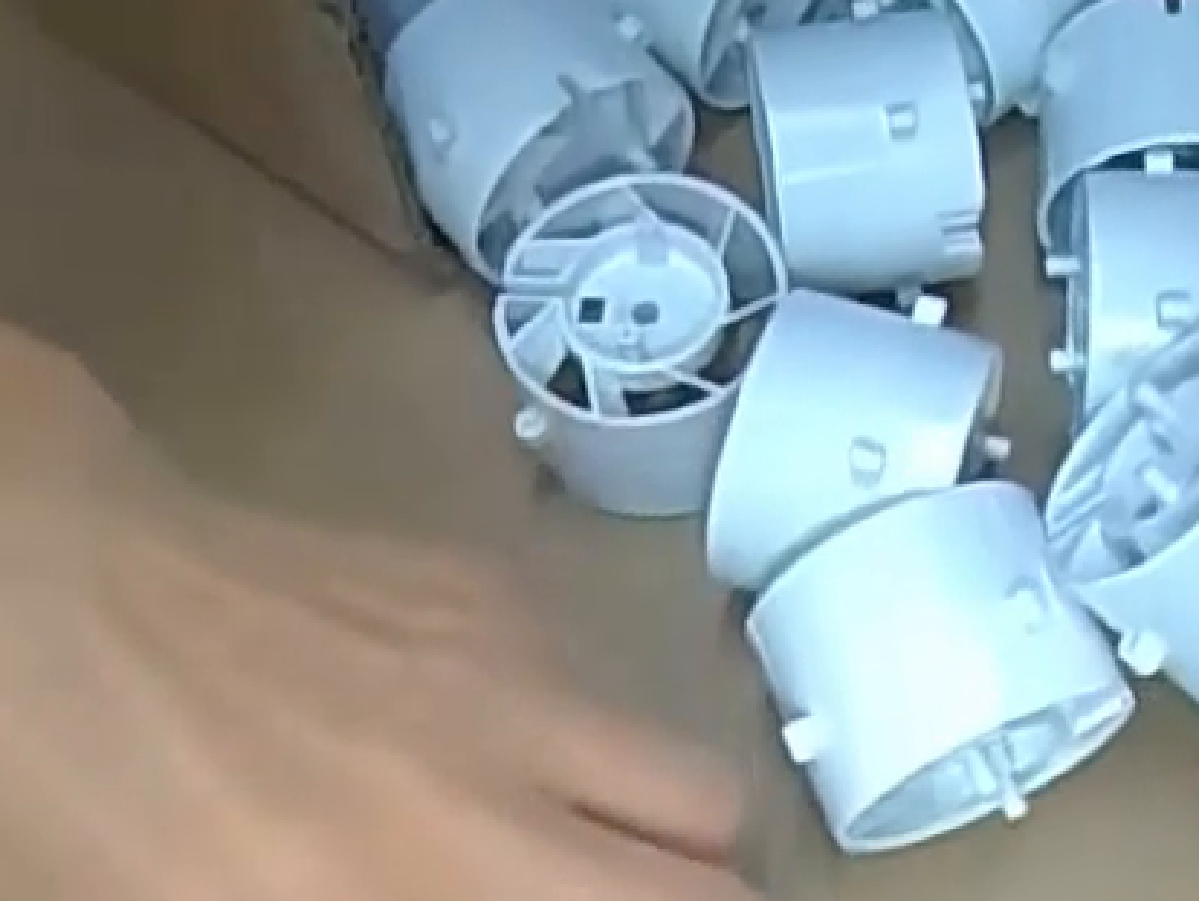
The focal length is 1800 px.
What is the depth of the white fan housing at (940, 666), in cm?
26.8
